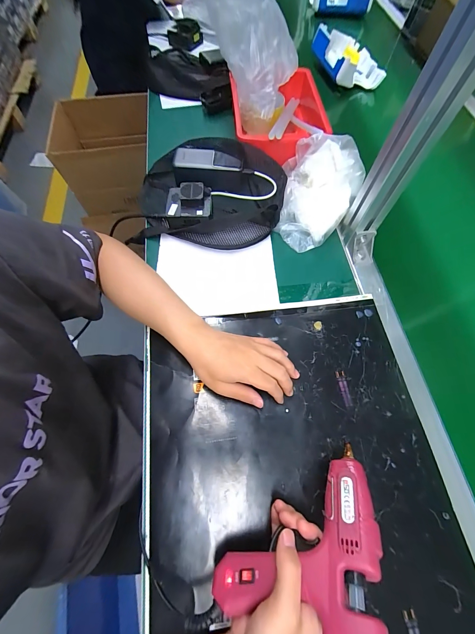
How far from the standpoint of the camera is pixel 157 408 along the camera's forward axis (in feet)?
1.193

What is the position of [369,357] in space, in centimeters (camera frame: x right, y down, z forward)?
(19.5, 6.0, 39.9)

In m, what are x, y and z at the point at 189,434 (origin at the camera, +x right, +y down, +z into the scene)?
(-0.062, 0.153, 0.351)

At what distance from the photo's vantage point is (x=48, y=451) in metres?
0.266

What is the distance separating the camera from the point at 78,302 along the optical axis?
1.080ft

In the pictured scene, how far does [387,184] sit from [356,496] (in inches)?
15.35

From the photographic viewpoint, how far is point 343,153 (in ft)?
1.523

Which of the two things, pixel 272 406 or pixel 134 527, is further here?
pixel 134 527

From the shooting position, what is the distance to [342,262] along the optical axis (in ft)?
1.509

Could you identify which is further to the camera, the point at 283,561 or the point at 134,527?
the point at 134,527

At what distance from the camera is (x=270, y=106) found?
0.558 m

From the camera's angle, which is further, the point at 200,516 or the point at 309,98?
the point at 309,98

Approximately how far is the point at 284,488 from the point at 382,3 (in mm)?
1428

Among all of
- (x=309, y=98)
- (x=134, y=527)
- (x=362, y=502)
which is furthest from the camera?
(x=309, y=98)

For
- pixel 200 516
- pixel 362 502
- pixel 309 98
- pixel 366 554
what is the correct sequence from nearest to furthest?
pixel 366 554 → pixel 362 502 → pixel 200 516 → pixel 309 98

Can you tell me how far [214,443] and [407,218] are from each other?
877 mm

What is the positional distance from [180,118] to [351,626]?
892 millimetres

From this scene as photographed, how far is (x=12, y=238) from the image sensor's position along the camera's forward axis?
26.1 cm

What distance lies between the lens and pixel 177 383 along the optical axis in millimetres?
378

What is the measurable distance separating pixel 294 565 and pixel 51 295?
34.9 cm

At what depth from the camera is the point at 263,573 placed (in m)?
0.250

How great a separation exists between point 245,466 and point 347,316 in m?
0.262

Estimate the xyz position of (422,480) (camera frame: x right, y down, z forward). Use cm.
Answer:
(22.7, 20.1, 33.3)
